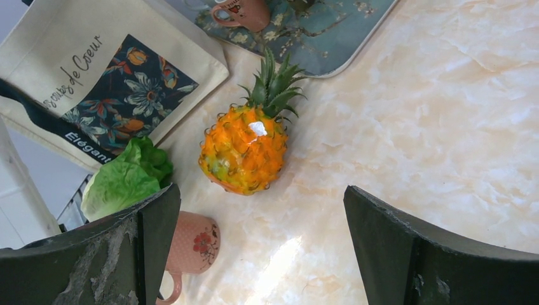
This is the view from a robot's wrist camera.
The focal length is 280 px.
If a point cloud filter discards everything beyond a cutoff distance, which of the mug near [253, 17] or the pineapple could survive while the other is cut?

the pineapple

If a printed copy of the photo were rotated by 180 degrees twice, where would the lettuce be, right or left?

left

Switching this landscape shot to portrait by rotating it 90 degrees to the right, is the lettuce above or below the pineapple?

above

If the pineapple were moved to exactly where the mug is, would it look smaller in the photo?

yes

